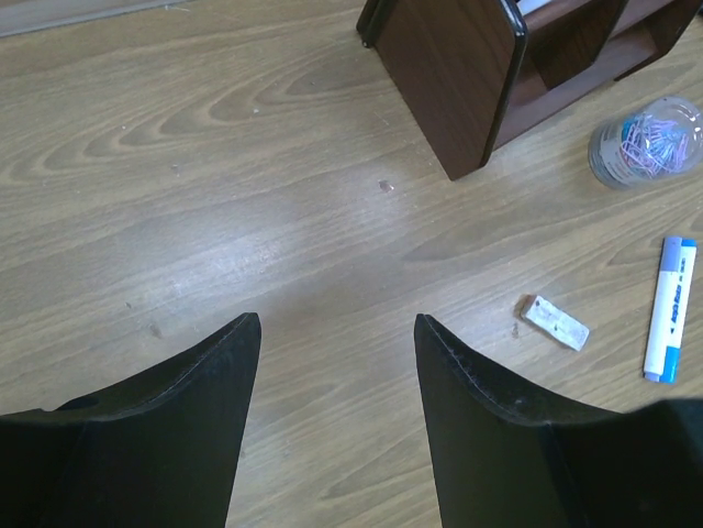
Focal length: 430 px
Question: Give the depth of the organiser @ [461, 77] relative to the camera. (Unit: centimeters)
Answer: 25.4 centimeters

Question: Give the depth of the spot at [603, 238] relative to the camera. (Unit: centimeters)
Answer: 35.8 centimeters

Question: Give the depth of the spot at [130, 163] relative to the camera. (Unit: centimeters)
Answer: 29.4 centimeters

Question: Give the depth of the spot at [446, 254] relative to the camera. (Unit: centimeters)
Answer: 33.2 centimeters

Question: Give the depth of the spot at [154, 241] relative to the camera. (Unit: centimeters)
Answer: 29.4 centimeters

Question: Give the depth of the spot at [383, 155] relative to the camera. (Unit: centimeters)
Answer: 32.6 centimeters

